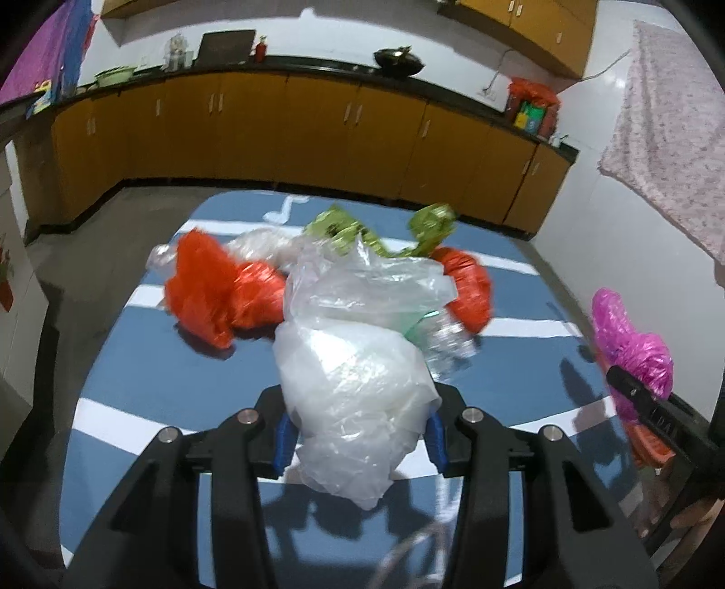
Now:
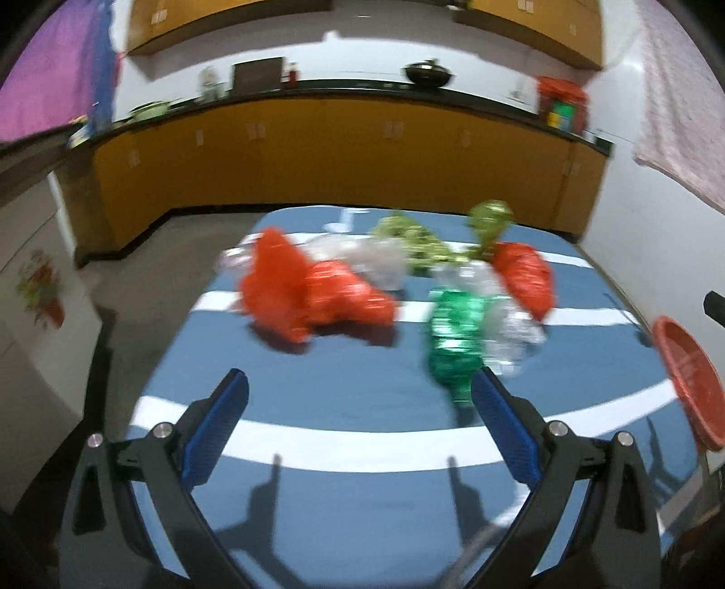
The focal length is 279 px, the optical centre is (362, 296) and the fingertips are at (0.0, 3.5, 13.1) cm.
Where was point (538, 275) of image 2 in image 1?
[475, 286]
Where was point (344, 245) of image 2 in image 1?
[277, 243]
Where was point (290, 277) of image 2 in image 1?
[214, 281]
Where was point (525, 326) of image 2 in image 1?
[455, 339]
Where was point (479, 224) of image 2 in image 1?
[420, 228]
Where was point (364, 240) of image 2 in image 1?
[297, 239]
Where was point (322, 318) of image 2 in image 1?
[247, 322]
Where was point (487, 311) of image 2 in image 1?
[417, 325]
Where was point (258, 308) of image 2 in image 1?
[183, 313]
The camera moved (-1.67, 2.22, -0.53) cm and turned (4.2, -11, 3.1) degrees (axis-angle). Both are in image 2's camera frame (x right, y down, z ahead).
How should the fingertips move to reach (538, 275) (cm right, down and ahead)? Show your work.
In image 1: (475, 286)
Lens distortion: too large to triangulate
Depth by eye ≈ 22.5 cm
Right of the camera ≈ 16.7 cm
Down from the camera ≈ -2.0 cm
From the fingertips = (right, down, depth) - fingertips = (16.7, -2.0, 22.5) - (0.0, 3.5, 13.1) = (16.7, -5.5, 9.4) cm
Between the fingers? no
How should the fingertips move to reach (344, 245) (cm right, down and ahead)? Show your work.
In image 1: (277, 243)
Lens distortion: too large to triangulate
Depth by eye ≈ 26.6 cm
Right of the camera = (x - centre x) * depth / focal length = (344 - 362) * 26.6 / 279 = -1.7 cm
Down from the camera = (y - centre y) * depth / focal length = (245 - 296) * 26.6 / 279 = -4.9 cm
From the fingertips = (right, down, depth) - fingertips = (-1.7, -4.9, 26.6) - (0.0, 3.5, 13.1) = (-1.7, -8.4, 13.5) cm
Between the fingers? no
